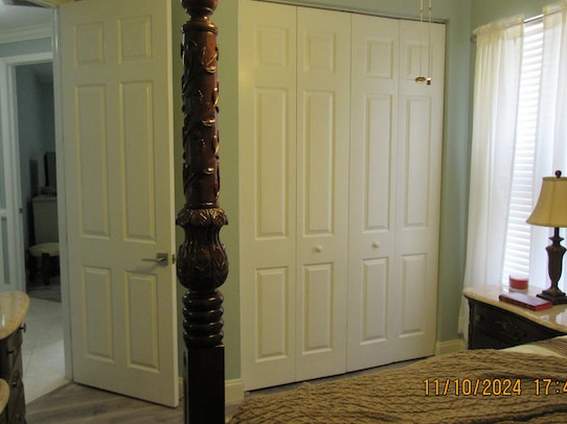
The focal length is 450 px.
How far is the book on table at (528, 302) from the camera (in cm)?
219.4
